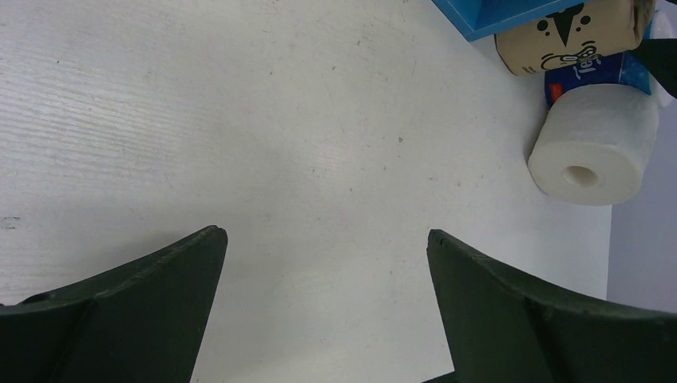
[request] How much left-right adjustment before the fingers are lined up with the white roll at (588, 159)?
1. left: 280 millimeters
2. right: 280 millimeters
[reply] 2
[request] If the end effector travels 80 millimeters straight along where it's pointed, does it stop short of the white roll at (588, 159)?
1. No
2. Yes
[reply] 2
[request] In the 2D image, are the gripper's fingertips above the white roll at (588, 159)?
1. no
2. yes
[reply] 1
